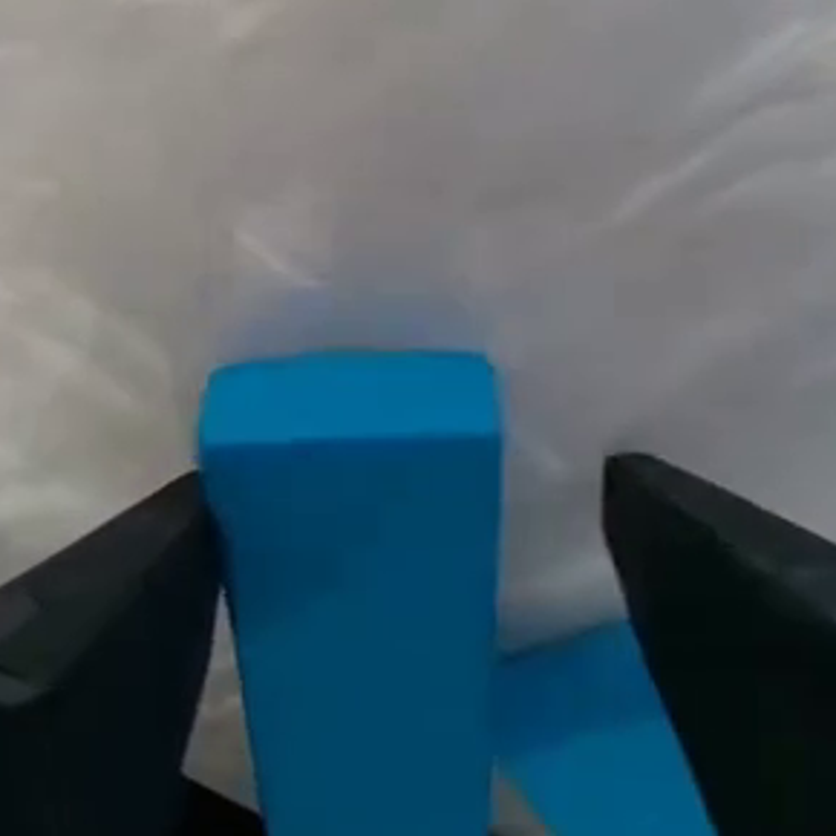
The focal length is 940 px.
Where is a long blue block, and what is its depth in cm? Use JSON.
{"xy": [353, 439], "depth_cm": 8.3}
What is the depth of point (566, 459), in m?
0.101
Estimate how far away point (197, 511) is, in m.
0.089
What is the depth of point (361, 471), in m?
0.085
